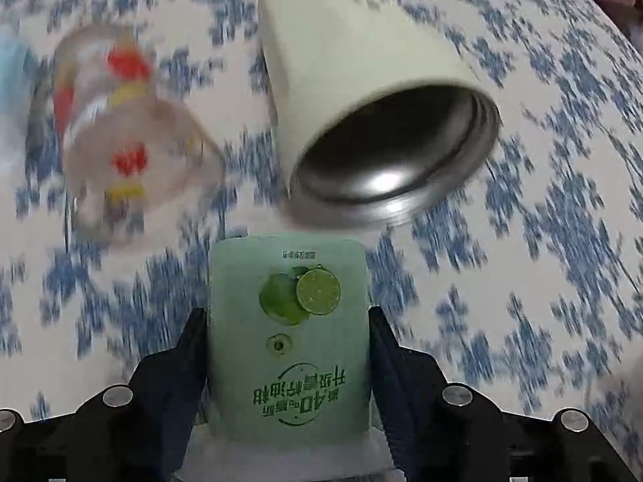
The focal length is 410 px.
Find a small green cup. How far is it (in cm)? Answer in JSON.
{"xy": [287, 299], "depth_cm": 9.5}
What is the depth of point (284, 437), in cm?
9.3
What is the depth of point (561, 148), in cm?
23.9
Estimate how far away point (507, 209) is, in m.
0.209
